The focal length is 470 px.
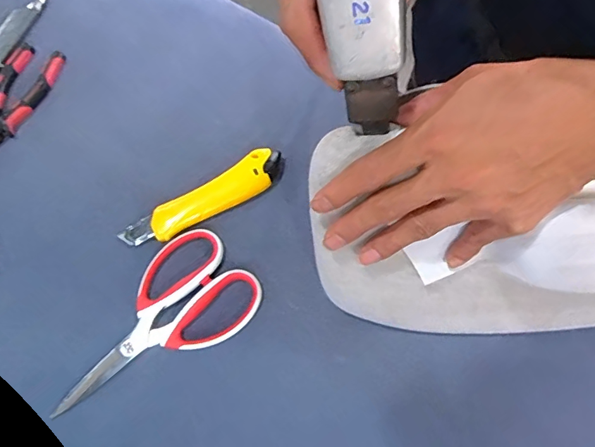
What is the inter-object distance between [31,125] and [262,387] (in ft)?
1.14

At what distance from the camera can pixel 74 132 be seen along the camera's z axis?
1.582 ft

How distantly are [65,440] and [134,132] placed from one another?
293 mm

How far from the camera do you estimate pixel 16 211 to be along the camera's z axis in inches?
17.41

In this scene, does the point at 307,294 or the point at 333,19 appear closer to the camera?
the point at 333,19

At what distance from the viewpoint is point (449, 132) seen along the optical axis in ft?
0.81

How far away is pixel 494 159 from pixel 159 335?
0.30m

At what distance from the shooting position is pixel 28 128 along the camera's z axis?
47.4cm

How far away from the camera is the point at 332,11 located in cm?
22.7

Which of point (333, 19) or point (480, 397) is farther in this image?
point (480, 397)

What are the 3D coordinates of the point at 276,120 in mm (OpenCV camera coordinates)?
(-23, -108, 492)

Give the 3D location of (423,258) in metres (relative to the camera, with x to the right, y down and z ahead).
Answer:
(0.090, 0.025, 0.335)

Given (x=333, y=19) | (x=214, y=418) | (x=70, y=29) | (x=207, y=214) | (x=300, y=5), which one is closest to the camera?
(x=333, y=19)

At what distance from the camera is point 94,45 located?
521 millimetres

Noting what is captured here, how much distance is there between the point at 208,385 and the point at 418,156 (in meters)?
0.26

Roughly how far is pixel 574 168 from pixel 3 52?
546 mm

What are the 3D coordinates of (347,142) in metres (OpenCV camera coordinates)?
(0.030, -0.050, 0.286)

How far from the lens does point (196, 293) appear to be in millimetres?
412

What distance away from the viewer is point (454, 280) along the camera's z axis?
0.34 m

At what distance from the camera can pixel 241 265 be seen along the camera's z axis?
1.403 ft

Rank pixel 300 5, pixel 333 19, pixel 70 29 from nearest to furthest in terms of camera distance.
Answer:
pixel 333 19
pixel 300 5
pixel 70 29

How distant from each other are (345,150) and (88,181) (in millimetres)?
298
